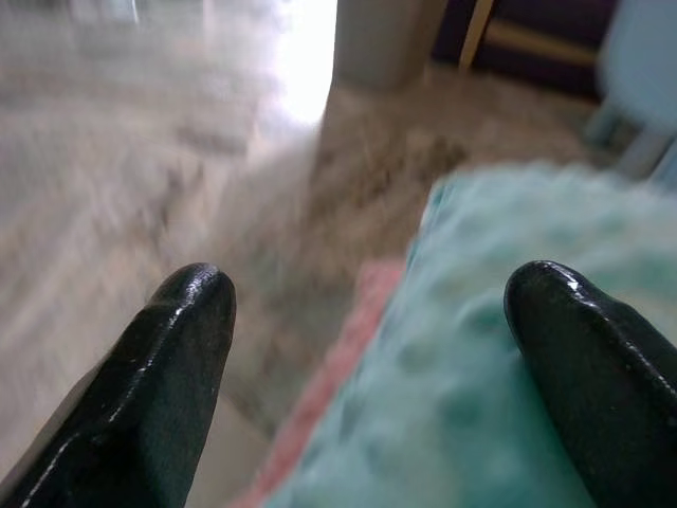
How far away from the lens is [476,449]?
8.6 cm

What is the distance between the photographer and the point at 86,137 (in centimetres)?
91.6

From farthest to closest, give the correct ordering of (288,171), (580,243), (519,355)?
(288,171)
(580,243)
(519,355)

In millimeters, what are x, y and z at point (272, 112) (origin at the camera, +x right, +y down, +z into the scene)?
(-181, -372, 1129)

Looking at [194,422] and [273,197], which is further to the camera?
[273,197]

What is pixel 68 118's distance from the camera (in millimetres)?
953

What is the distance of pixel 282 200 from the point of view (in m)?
0.877

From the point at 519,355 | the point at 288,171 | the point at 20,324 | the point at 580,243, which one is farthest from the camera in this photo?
the point at 288,171

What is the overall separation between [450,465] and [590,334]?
38 millimetres

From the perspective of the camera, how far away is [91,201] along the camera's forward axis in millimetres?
800

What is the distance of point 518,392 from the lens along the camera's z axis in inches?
3.60

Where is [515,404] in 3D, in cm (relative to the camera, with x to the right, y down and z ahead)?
(3.6, 3.1, 8.9)

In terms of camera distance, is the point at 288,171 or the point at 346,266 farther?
the point at 288,171

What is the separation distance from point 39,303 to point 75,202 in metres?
0.243

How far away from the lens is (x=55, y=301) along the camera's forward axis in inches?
24.98

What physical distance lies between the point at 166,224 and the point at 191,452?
77.3 cm

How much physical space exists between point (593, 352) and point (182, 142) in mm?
1009

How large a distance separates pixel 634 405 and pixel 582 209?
99 mm

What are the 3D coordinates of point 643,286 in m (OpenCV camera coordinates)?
(0.079, 0.008, 0.112)

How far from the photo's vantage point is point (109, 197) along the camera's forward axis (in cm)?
81.1

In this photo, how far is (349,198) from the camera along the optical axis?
91.9 centimetres

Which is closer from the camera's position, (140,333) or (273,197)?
(140,333)
